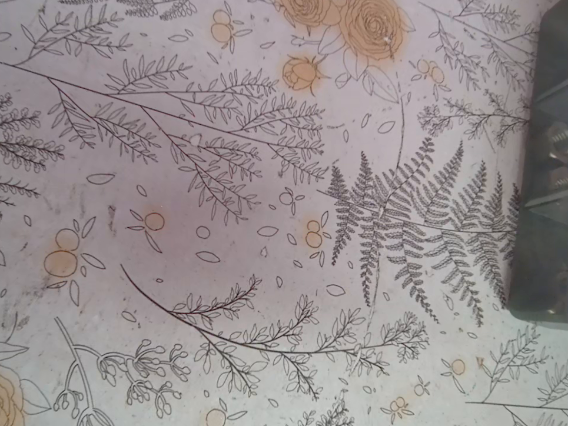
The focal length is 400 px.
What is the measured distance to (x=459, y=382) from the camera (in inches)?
8.40

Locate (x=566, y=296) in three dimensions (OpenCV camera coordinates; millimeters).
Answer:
(139, 39, 191)

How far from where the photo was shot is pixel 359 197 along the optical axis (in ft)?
0.713

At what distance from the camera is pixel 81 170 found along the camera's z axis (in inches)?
7.16

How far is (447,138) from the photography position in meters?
0.241

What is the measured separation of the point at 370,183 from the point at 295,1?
102 millimetres

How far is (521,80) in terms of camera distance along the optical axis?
26.5cm

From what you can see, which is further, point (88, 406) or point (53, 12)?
point (53, 12)

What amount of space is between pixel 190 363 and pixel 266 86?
13.6 centimetres

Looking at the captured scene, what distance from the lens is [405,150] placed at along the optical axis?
0.759 feet

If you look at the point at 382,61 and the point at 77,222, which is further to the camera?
the point at 382,61

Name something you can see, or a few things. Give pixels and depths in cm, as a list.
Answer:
- box (557, 223): 21.0 cm

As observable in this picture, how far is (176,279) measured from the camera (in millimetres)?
184

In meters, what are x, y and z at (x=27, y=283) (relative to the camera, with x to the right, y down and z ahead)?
(-0.109, 0.028, 0.168)

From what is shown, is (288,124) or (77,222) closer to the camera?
(77,222)

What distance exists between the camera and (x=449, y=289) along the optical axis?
0.222 meters

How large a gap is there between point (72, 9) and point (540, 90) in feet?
0.882
